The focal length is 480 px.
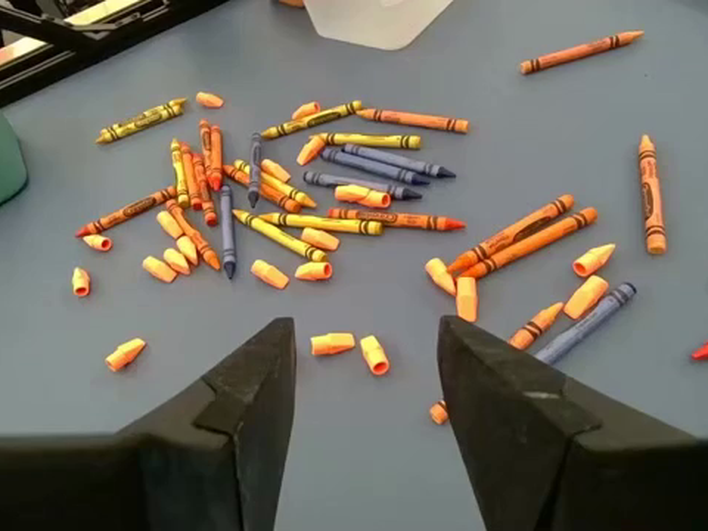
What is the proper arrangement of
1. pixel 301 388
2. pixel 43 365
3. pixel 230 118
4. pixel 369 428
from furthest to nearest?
1. pixel 230 118
2. pixel 43 365
3. pixel 301 388
4. pixel 369 428

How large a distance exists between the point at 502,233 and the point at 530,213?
0.031 metres

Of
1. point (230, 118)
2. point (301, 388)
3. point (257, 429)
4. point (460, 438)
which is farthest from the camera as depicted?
point (230, 118)

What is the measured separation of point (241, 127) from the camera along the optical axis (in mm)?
427

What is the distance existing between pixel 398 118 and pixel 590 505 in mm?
350

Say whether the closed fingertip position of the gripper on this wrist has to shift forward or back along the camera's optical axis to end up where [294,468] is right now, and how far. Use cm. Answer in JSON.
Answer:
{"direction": "forward", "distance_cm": 13.4}

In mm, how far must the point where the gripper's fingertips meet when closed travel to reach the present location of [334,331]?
178

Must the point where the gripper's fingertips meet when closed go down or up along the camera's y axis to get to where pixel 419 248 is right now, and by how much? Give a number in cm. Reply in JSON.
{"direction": "up", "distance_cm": 2.9}

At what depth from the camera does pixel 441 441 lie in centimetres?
23.8

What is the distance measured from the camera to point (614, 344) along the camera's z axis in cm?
24.9

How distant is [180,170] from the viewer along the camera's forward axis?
393 mm

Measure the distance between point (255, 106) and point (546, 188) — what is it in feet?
0.874

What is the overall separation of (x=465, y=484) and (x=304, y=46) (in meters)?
0.427

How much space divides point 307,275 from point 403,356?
8.1 cm

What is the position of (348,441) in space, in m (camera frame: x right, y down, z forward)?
(-0.003, 0.090, 0.246)

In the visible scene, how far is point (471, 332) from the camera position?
0.098m

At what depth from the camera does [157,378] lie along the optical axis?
291 millimetres

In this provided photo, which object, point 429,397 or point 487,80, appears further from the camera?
point 487,80

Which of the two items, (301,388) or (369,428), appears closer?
(369,428)

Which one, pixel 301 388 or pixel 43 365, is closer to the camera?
pixel 301 388

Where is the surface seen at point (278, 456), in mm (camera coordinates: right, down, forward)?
(-14, 34, 84)

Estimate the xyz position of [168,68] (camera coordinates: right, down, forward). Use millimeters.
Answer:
(-207, -220, 521)

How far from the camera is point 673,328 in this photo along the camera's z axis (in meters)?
0.249

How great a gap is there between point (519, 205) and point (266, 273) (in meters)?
0.169

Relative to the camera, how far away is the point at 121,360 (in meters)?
0.295

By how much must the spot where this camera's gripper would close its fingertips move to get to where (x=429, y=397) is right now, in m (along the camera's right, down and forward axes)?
(0.035, 0.050, 0.142)

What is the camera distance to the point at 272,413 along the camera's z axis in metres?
0.076
